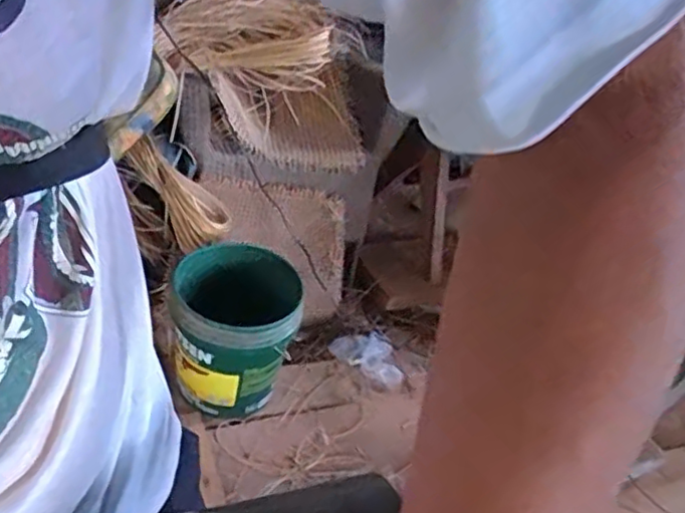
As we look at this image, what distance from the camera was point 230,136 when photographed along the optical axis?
64.36 inches

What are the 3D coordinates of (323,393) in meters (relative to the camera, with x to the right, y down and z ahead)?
(-0.053, 0.344, 1.576)

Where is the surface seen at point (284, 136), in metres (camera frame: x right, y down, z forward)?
(-0.168, -0.308, 1.745)

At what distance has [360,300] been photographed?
6.144ft

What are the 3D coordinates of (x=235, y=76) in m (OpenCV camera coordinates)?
(-0.297, -0.465, 1.743)

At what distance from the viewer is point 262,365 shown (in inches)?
52.55

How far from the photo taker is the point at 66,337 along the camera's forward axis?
0.273 metres

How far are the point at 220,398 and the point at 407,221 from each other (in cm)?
96.5

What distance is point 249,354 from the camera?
1.309m

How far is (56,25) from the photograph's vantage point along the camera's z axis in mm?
181

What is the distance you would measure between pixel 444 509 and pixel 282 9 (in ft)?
5.883

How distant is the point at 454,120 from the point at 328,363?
1.496 m

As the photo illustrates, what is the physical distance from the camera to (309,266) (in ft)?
5.481

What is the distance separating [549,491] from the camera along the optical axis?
0.206m

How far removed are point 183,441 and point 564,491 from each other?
1.338ft

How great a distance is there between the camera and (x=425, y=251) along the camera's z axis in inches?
79.80

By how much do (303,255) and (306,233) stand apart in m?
0.059

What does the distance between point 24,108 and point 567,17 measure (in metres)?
0.152
